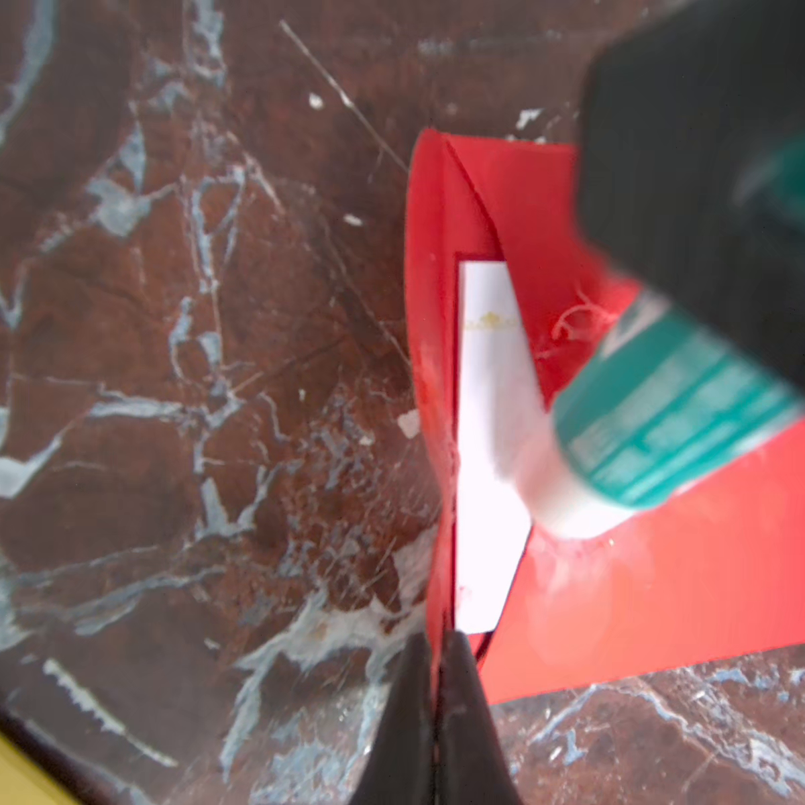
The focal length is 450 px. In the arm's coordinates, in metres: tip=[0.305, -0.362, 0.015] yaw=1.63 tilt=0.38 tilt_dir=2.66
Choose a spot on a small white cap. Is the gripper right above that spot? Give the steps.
Small white cap: pixel (576, 515)
Spot straight below the gripper: (434, 645)
Error right in the image ≈ 0.020 m
Error up in the image ≈ 0.035 m
Image right, in the arm's axes = (cos(yaw), sin(yaw)) = (cos(1.63), sin(1.63)) = (-0.059, 0.998)
Image up, in the arm's axes = (-sin(yaw), cos(yaw)) = (-0.998, -0.059)
Move = error right × image right + error up × image up = 0.020 × (-0.059, 0.998) + 0.035 × (-0.998, -0.059) = (-0.036, 0.018) m
Goal = tip + move = (0.305, -0.362) + (-0.036, 0.018) = (0.269, -0.344) m
Distance to move = √((-0.036)² + 0.018²) = 0.040 m
Lined up (within 0.02 m)? 0.040 ≥ 0.02, so no
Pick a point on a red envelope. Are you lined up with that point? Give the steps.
Red envelope: pixel (719, 577)
Spot straight below the gripper: (434, 645)
Error right in the image ≈ 0.072 m
Error up in the image ≈ 0.007 m
Image right, in the arm's axes = (cos(yaw), sin(yaw)) = (cos(1.63), sin(1.63)) = (-0.059, 0.998)
Image up, in the arm's axes = (-sin(yaw), cos(yaw)) = (-0.998, -0.059)
Move = error right × image right + error up × image up = 0.072 × (-0.059, 0.998) + 0.007 × (-0.998, -0.059) = (-0.011, 0.071) m
Goal = tip + move = (0.305, -0.362) + (-0.011, 0.071) = (0.294, -0.291) m
Distance to move = √((-0.011)² + 0.071²) = 0.072 m
Lined up (within 0.02 m)? 0.072 ≥ 0.02, so no
